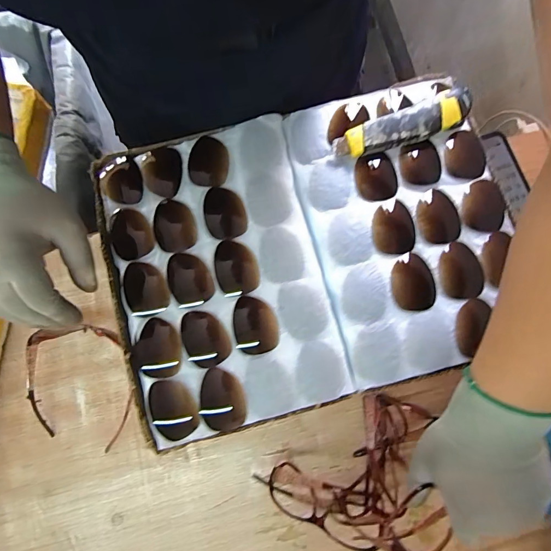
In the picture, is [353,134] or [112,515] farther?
[112,515]

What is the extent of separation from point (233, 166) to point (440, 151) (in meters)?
0.231

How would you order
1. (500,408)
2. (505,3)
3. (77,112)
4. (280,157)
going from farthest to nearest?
1. (505,3)
2. (77,112)
3. (280,157)
4. (500,408)

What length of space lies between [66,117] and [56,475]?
540 mm

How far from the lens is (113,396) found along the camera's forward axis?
1.618 feet

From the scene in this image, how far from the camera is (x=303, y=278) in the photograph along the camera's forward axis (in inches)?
15.43

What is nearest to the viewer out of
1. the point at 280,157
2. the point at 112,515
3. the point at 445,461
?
the point at 445,461

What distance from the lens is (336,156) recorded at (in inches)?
16.23

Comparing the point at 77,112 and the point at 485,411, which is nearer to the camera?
the point at 485,411

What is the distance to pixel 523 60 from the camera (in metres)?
0.782

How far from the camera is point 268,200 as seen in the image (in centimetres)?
40.9

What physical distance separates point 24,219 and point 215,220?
194mm

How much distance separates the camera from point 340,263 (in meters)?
0.398

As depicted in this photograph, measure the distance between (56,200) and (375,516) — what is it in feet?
1.488

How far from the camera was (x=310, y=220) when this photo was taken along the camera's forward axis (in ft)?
1.343

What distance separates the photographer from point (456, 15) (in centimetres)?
98.9

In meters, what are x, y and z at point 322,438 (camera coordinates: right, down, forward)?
(0.060, 0.207, 0.475)

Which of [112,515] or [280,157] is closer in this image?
[280,157]

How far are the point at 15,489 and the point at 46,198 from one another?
15.82 inches

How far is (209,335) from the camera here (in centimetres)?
42.1

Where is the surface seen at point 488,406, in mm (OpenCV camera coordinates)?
(157, 96, 274)

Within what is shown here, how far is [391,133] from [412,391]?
316 millimetres

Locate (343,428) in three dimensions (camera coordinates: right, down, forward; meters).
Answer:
(0.087, 0.196, 0.475)
